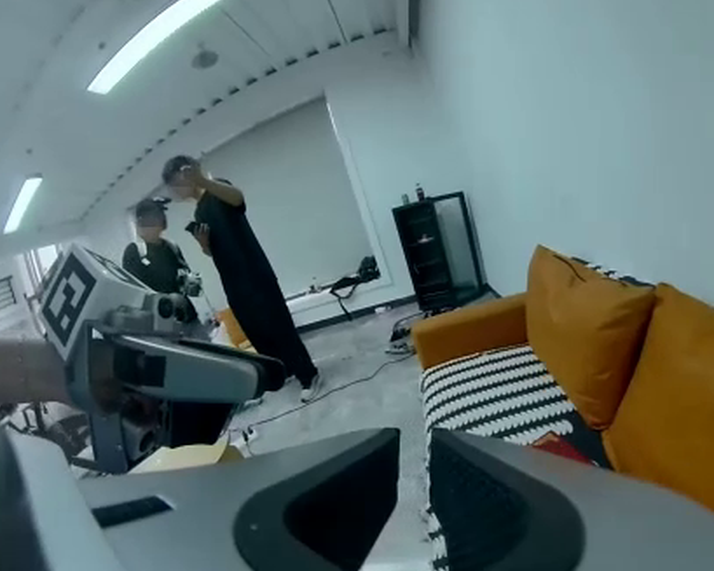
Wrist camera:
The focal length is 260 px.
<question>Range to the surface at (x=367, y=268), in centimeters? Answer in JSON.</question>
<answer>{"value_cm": 288.1}</answer>
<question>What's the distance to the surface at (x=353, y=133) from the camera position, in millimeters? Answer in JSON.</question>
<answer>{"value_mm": 2510}</answer>
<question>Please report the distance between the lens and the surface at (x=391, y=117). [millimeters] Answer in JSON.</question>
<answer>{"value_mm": 2364}</answer>
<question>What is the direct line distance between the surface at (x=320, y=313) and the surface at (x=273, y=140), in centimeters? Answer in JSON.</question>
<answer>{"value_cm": 203.6}</answer>
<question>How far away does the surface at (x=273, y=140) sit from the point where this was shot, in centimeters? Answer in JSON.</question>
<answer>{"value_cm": 284.3}</answer>
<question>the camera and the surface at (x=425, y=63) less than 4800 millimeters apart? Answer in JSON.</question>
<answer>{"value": true}</answer>
